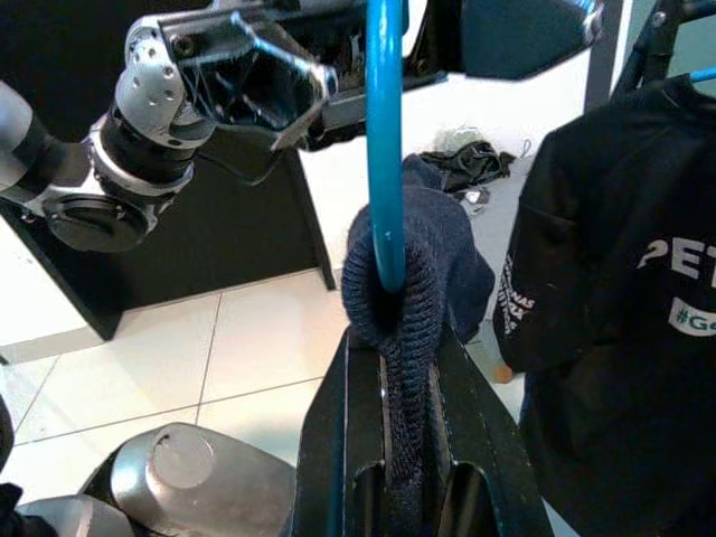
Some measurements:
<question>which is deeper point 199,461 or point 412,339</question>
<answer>point 199,461</answer>
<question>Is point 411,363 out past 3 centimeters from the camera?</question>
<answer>yes</answer>
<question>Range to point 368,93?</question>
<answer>6.0 centimeters</answer>
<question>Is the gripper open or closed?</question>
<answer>Closed on the dark fabric.</answer>
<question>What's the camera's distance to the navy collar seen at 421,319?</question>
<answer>7.2 centimeters</answer>
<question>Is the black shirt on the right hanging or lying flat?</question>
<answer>The black shirt is hanging upright.</answer>
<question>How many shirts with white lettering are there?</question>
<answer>There is one shirt with white lettering.</answer>
